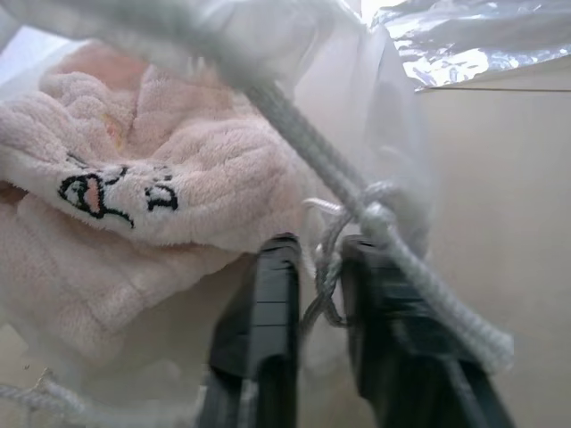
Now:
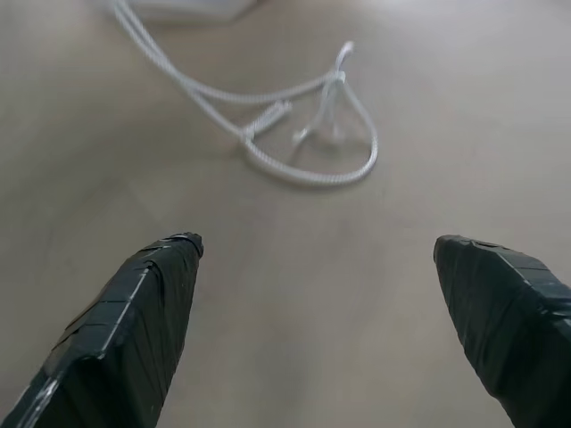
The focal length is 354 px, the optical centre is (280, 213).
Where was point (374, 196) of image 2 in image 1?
out of view
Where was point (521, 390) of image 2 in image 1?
on the gripper
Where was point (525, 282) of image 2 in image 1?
on the gripper
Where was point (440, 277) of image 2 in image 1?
on the gripper
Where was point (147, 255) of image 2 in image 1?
on the gripper
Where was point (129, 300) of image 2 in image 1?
on the gripper
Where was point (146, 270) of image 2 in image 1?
on the gripper
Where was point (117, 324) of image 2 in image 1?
on the gripper
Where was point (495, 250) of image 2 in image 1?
on the gripper
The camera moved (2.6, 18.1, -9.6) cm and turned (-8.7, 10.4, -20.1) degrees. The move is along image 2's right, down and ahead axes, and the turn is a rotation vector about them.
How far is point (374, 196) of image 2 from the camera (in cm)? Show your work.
Same point in image 1: out of view, so can't triangulate
Depth ≈ 15.6 cm
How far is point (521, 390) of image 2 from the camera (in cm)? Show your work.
Same point in image 1: it moves with the camera, so can't triangulate
Depth ≈ 6.5 cm
